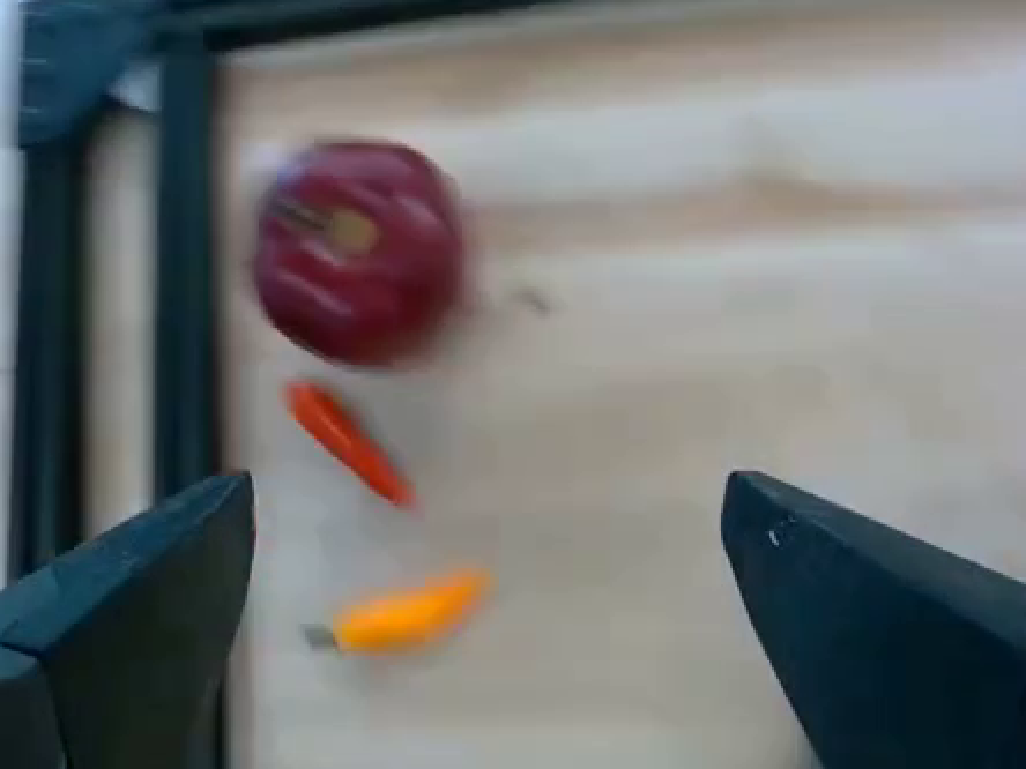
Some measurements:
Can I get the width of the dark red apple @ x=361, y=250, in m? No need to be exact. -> 0.06 m
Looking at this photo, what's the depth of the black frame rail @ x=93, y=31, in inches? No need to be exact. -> 11 in
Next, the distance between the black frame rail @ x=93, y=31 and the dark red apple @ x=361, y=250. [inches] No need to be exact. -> 7 in
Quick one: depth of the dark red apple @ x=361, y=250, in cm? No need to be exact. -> 20 cm
